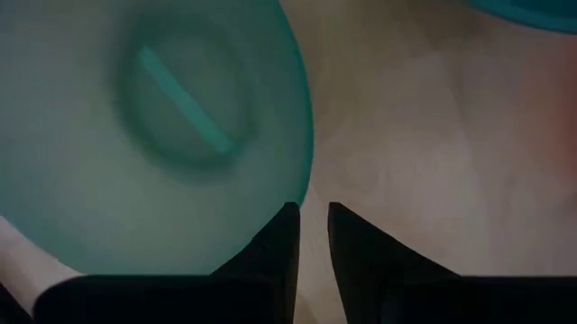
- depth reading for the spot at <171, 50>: 0.168 metres.
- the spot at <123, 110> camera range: 0.189 metres.
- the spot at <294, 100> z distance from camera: 0.167 metres.
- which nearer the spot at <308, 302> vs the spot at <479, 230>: The spot at <479, 230>.
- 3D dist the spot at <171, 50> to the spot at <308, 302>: 0.197 metres.
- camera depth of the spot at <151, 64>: 0.174 metres.
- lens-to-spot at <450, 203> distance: 0.171 metres.
